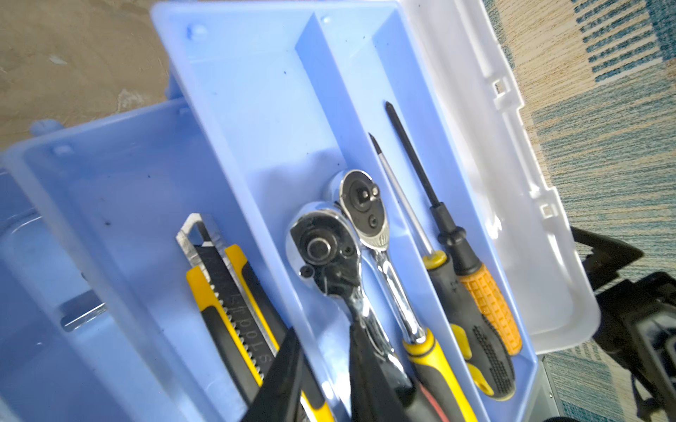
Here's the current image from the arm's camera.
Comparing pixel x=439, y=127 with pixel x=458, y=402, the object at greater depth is pixel x=439, y=127.
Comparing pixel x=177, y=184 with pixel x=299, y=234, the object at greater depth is pixel x=177, y=184.
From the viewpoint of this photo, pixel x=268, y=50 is 4 in away.
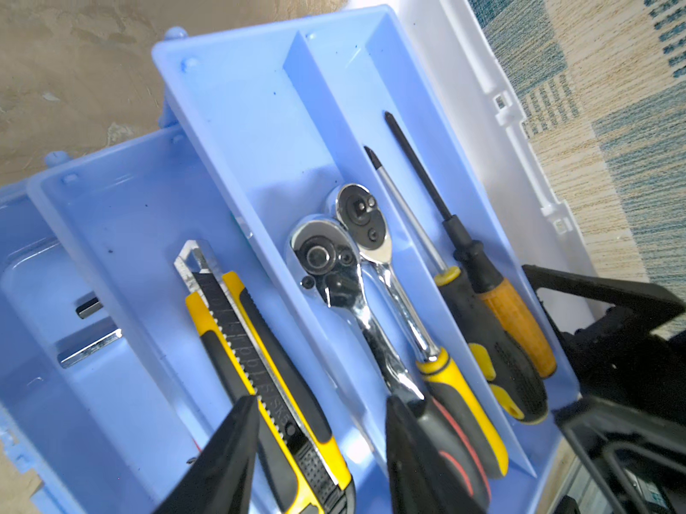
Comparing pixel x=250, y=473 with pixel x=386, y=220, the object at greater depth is pixel x=386, y=220.
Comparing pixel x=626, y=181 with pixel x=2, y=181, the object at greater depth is pixel x=626, y=181.
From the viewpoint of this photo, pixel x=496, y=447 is 6 in away.
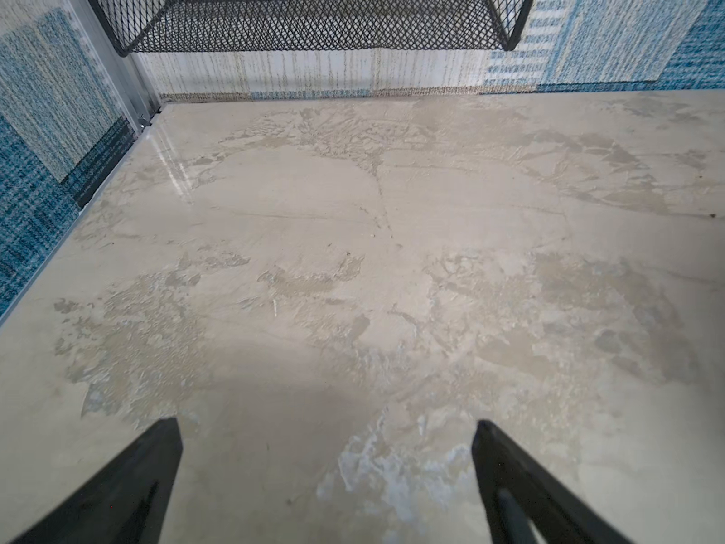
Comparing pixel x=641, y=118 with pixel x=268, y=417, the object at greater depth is pixel x=641, y=118.
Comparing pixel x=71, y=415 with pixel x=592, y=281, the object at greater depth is pixel x=592, y=281.
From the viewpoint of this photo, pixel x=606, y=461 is 6 in away.
